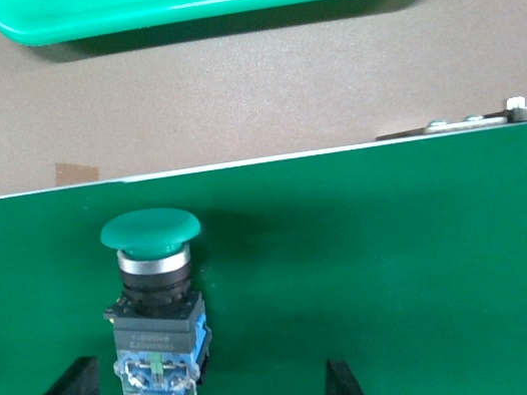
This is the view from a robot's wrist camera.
**Gripper-frame vertical error to the green button seen at (150, 234) in mm? Format: JSON Use signs: + is down.**
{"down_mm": -58}

**Gripper-frame vertical error to the green tray seen at (32, 15) in mm? Format: JSON Positive means down.**
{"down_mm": -173}

**Estimate the left/right move needed to align the gripper with the green button seen at (150, 234). Measure in mm. Format: JSON Positive means left.**
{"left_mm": 25}

